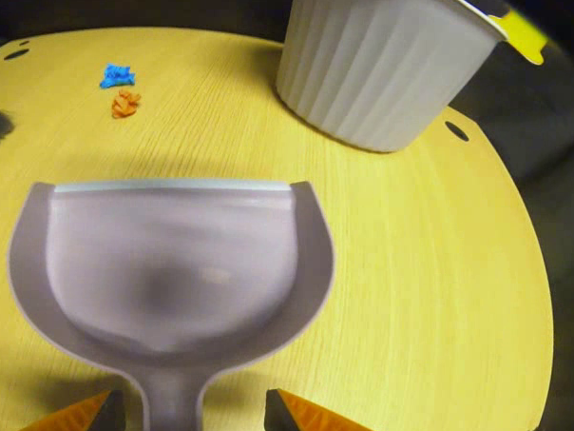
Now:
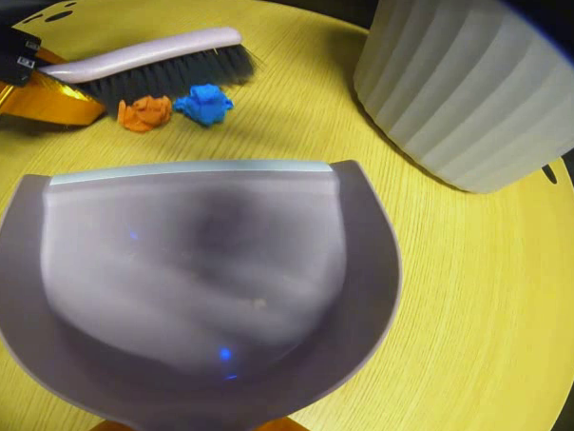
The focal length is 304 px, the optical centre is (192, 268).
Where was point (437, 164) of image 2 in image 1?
[350, 133]
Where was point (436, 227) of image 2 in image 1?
[365, 184]
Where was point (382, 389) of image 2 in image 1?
[358, 315]
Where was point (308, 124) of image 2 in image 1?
[242, 122]
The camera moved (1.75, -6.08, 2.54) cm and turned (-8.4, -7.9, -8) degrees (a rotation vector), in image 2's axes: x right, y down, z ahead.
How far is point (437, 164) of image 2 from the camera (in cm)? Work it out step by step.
In image 1: (350, 133)
Lens distortion: too large to triangulate
Depth by eye: about 16.8 cm
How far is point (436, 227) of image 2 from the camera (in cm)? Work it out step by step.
In image 1: (365, 184)
Lens distortion: too large to triangulate
Depth by eye: about 18.1 cm
